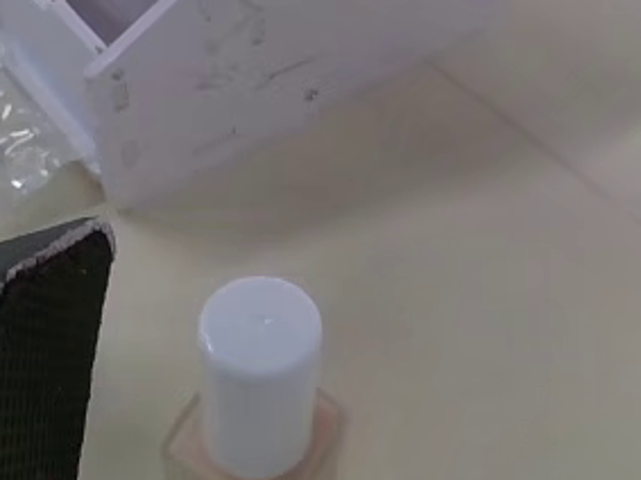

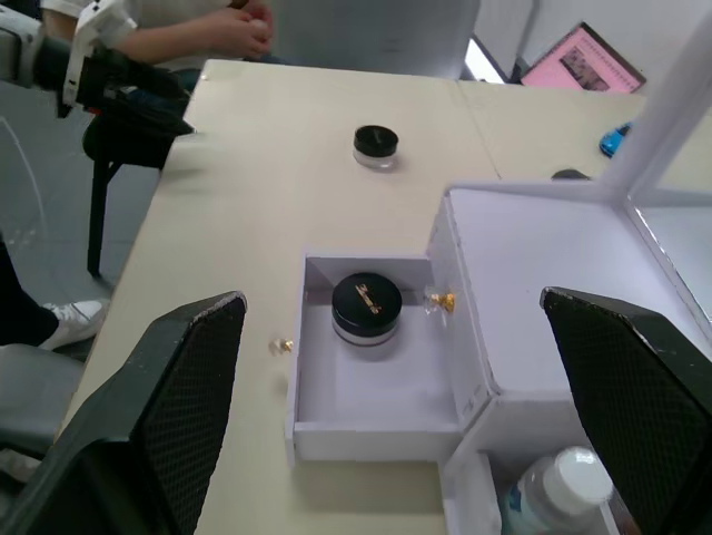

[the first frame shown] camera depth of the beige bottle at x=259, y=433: 18.3 cm.
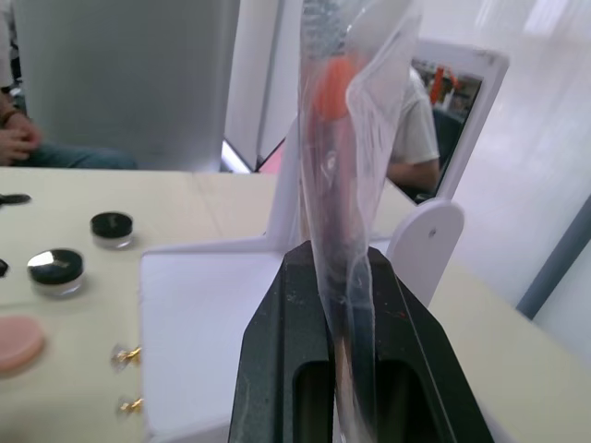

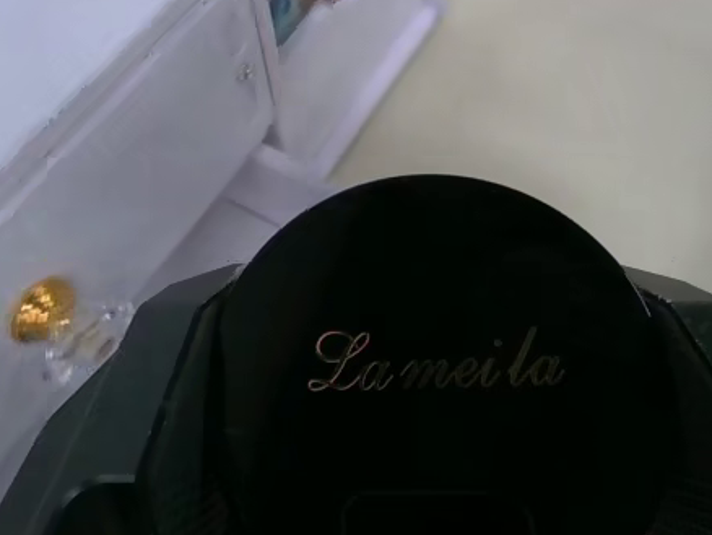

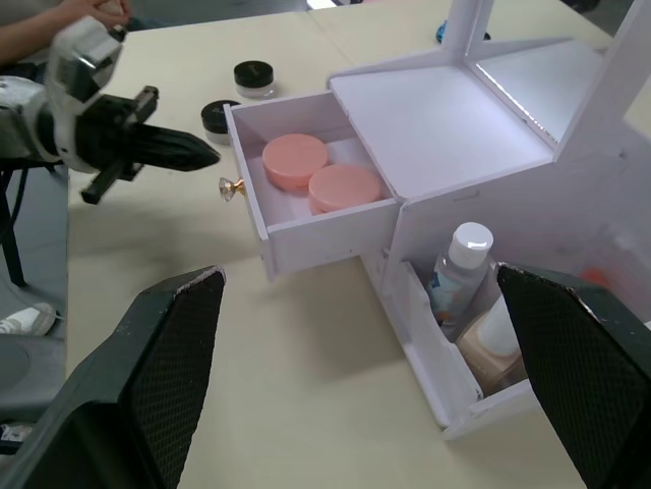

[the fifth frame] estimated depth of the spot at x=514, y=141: 28.4 cm.
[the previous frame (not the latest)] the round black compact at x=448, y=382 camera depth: 7.0 cm.
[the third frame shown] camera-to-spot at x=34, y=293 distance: 37.8 cm.
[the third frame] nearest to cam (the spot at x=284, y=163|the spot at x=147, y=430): The spot at x=147, y=430.
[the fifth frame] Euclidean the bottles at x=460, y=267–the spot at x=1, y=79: 37.5 cm.
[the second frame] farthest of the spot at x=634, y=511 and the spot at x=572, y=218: The spot at x=572, y=218.
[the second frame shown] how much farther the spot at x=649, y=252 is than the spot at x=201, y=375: 19.5 cm.
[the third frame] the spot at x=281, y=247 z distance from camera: 33.4 cm.
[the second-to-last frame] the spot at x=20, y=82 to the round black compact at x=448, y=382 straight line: 9.0 cm.
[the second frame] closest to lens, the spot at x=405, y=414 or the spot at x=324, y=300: The spot at x=405, y=414.
